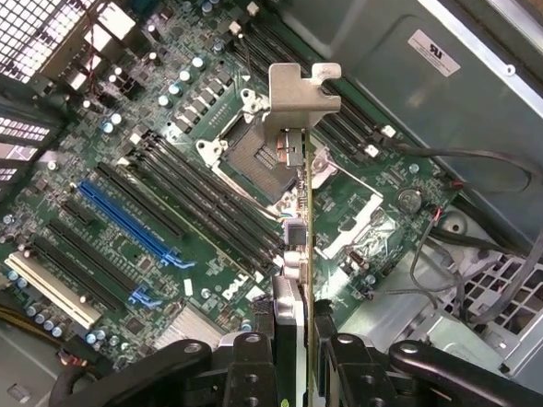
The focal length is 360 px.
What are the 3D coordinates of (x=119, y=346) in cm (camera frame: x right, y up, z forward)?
(-13.1, -12.3, 30.9)

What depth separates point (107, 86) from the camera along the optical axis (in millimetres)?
292

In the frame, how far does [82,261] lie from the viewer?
302 mm

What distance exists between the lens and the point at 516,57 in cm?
15.6

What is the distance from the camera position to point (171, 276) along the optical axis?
306 mm

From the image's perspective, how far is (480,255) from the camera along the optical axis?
0.328 metres

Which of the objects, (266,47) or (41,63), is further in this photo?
(266,47)

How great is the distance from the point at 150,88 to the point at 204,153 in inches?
2.70

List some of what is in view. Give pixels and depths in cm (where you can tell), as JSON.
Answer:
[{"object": "gpu", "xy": [290, 301]}, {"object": "green motherboard", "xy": [162, 210]}, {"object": "open CPU socket", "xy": [254, 148], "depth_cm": 30.0}]

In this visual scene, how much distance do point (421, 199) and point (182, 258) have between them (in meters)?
0.208

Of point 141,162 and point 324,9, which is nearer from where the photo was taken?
point 324,9

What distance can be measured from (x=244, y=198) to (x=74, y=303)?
0.540 feet

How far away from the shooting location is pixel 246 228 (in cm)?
30.1

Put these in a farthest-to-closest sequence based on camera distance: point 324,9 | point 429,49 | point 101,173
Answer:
point 101,173 > point 324,9 > point 429,49

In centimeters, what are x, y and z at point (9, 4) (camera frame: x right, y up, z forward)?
(-17.7, 13.5, 24.3)

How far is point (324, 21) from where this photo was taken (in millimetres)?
258

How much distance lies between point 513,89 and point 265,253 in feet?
0.670

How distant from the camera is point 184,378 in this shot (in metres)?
0.097
